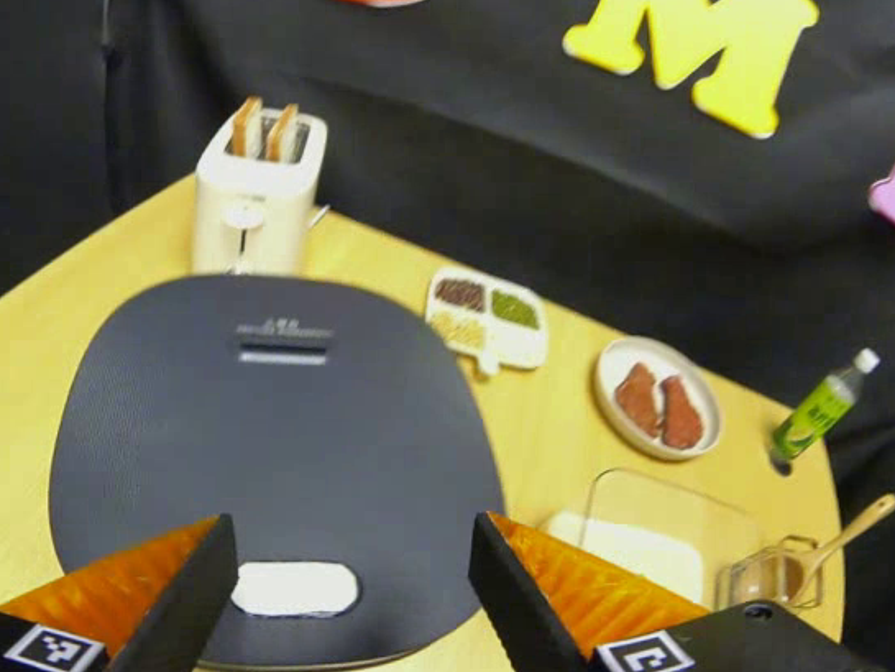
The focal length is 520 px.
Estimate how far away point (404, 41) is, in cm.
69.3
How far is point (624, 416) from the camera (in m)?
0.518
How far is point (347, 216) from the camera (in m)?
0.876
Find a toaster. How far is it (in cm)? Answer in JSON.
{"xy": [257, 186], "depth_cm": 48.7}
